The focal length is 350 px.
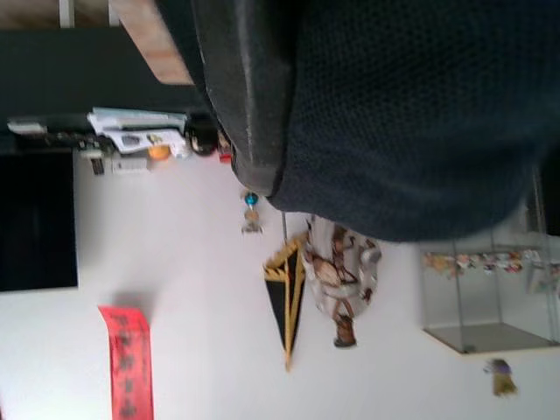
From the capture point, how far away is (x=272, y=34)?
0.214ft

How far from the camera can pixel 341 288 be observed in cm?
138.8

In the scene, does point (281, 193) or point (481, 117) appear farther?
point (281, 193)

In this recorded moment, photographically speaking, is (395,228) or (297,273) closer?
(395,228)

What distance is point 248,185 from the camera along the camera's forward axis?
0.10 meters

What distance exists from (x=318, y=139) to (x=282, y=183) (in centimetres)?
1.6

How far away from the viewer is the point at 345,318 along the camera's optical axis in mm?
1436

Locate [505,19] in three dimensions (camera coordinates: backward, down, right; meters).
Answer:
(-0.056, -0.031, 0.036)

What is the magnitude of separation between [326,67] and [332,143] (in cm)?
1.4

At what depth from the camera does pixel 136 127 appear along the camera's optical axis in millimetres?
1305

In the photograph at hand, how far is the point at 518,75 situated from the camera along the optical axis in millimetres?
59

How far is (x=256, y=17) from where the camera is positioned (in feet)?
0.21

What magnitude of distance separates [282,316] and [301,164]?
1.55 metres

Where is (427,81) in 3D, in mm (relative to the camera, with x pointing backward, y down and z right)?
(-61, -23, 26)

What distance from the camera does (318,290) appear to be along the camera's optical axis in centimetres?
145.9

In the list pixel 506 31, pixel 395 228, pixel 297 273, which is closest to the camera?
pixel 506 31

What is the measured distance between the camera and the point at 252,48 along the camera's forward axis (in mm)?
70

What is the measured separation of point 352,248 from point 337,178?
1362 millimetres

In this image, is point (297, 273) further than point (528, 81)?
Yes

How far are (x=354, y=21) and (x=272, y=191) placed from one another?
4.4 cm

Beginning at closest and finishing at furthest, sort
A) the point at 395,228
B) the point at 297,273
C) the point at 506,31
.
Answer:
the point at 506,31
the point at 395,228
the point at 297,273

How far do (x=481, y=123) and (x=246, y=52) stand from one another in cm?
4.9

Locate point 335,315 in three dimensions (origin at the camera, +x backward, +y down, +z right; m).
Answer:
(-1.434, 0.415, 0.222)
